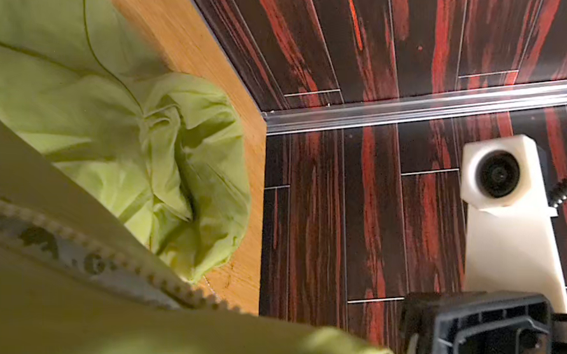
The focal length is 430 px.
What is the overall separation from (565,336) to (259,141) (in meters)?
0.690

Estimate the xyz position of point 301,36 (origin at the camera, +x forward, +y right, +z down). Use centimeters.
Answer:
(71.6, 3.7, -20.5)

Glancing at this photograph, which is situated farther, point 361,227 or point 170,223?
point 361,227

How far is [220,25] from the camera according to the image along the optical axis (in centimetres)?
71.2

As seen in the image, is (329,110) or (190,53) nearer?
(190,53)

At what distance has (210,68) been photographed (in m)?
0.665

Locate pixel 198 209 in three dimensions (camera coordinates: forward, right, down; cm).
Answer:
(49.3, -8.6, 3.6)

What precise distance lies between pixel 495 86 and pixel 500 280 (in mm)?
698

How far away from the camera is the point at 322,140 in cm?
88.7

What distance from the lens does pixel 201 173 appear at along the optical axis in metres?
0.488

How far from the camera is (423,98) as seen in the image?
2.713 feet

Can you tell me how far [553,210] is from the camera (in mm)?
188

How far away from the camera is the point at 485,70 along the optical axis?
0.751 m

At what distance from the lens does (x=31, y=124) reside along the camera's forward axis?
12.85 inches

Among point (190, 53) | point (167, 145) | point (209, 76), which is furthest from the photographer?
point (209, 76)

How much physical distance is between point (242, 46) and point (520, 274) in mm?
636

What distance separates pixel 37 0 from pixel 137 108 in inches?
3.31

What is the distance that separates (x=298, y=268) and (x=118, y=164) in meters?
0.502

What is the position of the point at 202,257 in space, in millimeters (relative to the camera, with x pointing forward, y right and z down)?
(468, -80, 81)

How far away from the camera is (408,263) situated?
0.735 m

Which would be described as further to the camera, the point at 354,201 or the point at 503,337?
the point at 354,201

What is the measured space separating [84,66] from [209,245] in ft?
0.624

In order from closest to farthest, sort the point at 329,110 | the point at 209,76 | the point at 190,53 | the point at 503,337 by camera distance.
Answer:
1. the point at 503,337
2. the point at 190,53
3. the point at 209,76
4. the point at 329,110
